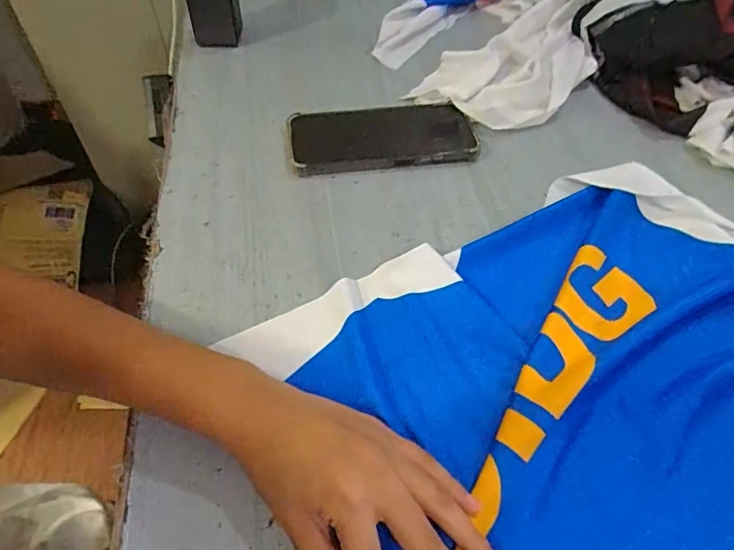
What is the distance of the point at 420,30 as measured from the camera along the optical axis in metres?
0.595

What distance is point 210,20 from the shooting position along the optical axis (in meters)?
0.560

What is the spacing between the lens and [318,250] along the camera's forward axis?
388mm

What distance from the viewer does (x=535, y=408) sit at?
0.295m

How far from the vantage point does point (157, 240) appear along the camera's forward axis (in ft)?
1.304

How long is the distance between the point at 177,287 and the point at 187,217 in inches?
2.85

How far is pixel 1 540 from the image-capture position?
34.2 centimetres

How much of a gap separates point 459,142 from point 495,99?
0.071 meters

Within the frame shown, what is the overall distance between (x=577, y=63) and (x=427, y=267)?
0.322m

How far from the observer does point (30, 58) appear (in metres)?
1.231

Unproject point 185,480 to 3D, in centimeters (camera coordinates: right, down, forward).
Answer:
(-10.3, 11.6, 28.5)

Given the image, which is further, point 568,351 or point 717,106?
point 717,106

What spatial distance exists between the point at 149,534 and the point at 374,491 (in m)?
0.126

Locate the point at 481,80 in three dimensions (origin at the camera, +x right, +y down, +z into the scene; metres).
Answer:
(0.118, -0.200, 0.520)

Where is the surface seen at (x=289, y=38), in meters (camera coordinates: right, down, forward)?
(-0.095, -0.292, 0.622)

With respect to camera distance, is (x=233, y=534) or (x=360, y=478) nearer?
(x=360, y=478)

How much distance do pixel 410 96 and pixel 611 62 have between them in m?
0.216

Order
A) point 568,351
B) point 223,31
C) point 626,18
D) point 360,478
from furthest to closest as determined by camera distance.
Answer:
point 223,31 > point 626,18 > point 568,351 > point 360,478

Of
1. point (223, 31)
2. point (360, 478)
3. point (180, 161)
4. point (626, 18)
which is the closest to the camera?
point (360, 478)

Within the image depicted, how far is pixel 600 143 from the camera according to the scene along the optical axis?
18.39 inches

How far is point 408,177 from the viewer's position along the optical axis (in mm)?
438

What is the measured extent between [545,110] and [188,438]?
1.407 feet

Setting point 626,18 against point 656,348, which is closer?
point 656,348
